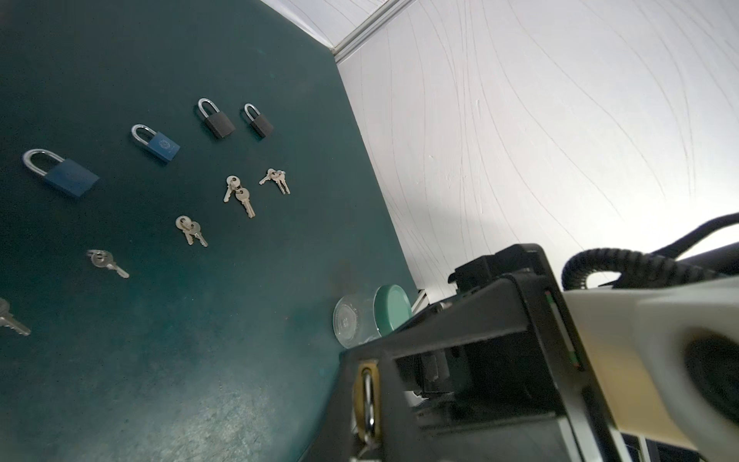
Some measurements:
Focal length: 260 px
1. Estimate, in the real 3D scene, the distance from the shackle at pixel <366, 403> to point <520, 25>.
The real-world distance between the shackle at pixel <366, 403> and point <520, 25> is approximately 78.7 centimetres.
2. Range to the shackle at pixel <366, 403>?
From the lens, the shackle at pixel <366, 403> is about 8.4 centimetres away.
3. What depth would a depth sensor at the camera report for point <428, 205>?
From the viewpoint of this photo, point <428, 205> is 75.0 centimetres away.
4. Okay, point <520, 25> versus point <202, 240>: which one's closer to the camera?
Of point <520, 25> and point <202, 240>, nearest the camera position is point <202, 240>.
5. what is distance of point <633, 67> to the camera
The distance between the lens and point <633, 67> is 52.0 centimetres.
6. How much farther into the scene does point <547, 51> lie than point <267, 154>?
The extra depth of point <547, 51> over point <267, 154> is 15.6 centimetres.
